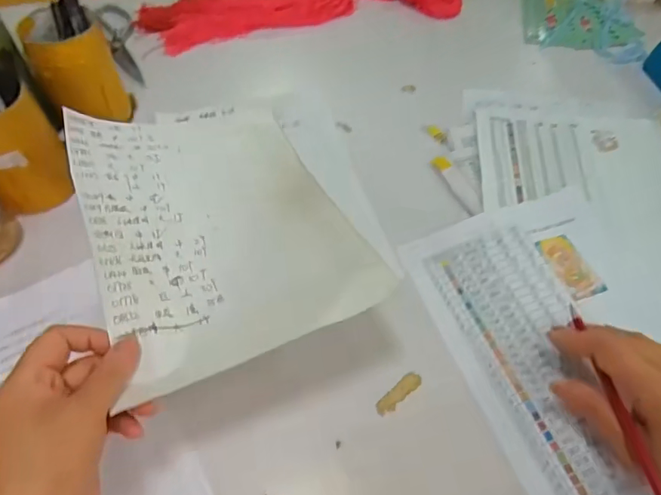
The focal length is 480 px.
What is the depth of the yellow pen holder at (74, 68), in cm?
56.7
